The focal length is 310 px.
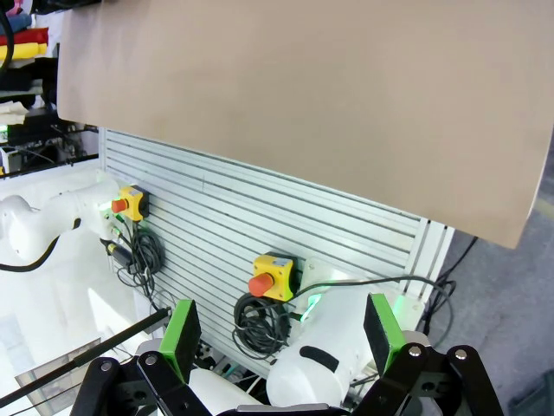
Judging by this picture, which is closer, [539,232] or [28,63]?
[539,232]

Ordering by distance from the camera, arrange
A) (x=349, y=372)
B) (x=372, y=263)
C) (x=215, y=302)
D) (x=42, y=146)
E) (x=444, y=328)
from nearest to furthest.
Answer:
(x=349, y=372) < (x=372, y=263) < (x=215, y=302) < (x=444, y=328) < (x=42, y=146)

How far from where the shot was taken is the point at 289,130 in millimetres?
416

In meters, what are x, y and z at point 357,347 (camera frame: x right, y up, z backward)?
(0.127, -0.206, -0.451)

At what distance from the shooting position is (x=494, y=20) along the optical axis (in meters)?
0.237

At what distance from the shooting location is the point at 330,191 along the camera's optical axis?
1.822 feet

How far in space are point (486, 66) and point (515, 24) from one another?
2.67 inches

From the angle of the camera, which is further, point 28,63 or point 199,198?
point 28,63

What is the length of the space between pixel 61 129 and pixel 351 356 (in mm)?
3137

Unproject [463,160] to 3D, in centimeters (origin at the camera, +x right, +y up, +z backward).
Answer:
(21.0, 6.0, -30.8)

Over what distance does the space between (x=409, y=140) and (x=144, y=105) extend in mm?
493

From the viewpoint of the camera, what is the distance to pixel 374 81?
13.26 inches

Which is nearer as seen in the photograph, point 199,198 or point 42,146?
point 199,198

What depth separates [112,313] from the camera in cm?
100.1

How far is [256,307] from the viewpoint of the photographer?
2.319 feet

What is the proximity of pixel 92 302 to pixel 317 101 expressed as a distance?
1182 mm

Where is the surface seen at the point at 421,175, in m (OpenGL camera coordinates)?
(0.169, 0.045, -0.339)

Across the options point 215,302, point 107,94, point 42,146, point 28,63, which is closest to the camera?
point 107,94

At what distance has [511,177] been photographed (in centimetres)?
28.1

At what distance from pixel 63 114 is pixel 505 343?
1.930 m

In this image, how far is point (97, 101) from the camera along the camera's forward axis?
66.5 cm

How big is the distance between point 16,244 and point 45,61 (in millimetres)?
1487

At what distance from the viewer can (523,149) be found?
0.265 metres
